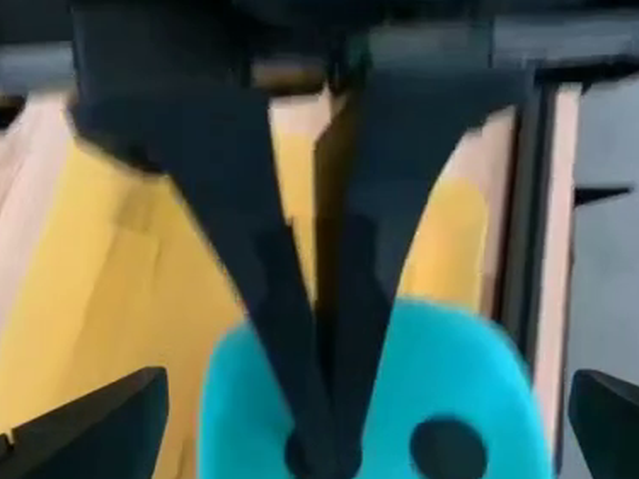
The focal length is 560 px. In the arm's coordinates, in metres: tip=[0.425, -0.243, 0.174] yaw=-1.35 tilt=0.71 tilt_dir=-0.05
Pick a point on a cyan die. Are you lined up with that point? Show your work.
Cyan die: pixel (368, 447)
Where the gripper would land, going straight down: (361, 395)
Offset right in the image: about 0.005 m
Offset up in the image: about -0.010 m
Image right, in the arm's axes = (cos(yaw), sin(yaw)) = (cos(-1.35), sin(-1.35)) = (0.219, -0.976)
Image up, in the arm's axes = (-sin(yaw), cos(yaw)) = (0.976, 0.219)
Move = offset right * image right + offset up * image up = 0.005 * (0.219, -0.976) + (-0.010) * (0.976, 0.219) = (-0.009, -0.007) m
New position = tip + move = (0.425, -0.243) + (-0.009, -0.007) = (0.416, -0.250) m
Length of the move = sqrt((-0.009)^2 + (-0.007)^2) = 0.011 m
Lined up (within 0.02 m)? 0.011 < 0.02, so yes
